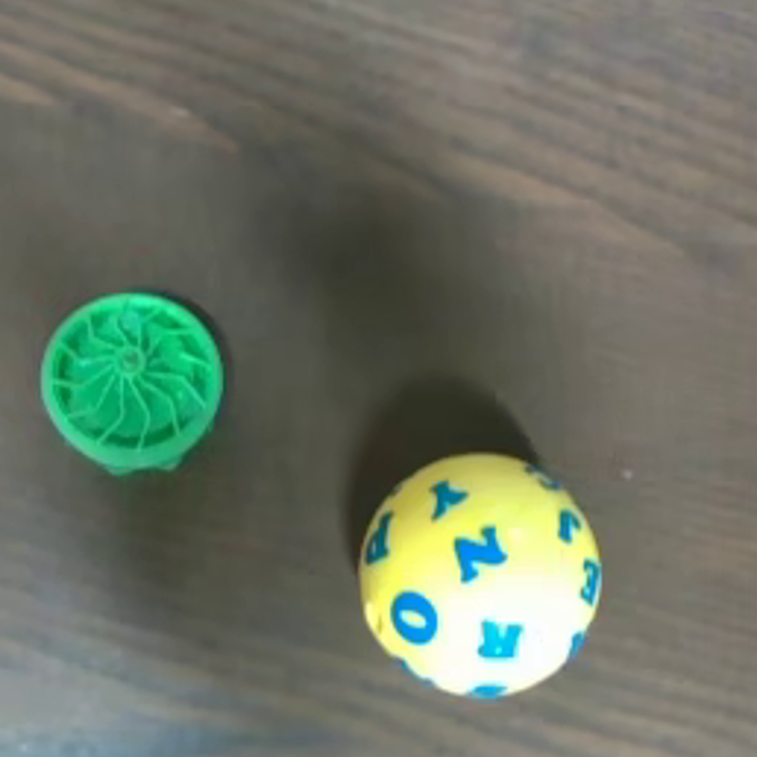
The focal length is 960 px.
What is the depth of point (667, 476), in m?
0.32
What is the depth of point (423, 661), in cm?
24.9
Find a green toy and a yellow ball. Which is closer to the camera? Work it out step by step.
Green toy: at (136, 359), depth ≈ 27.6 cm
Yellow ball: at (479, 561), depth ≈ 23.7 cm
Depths: 23.7 < 27.6
Answer: yellow ball
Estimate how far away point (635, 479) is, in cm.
31.6
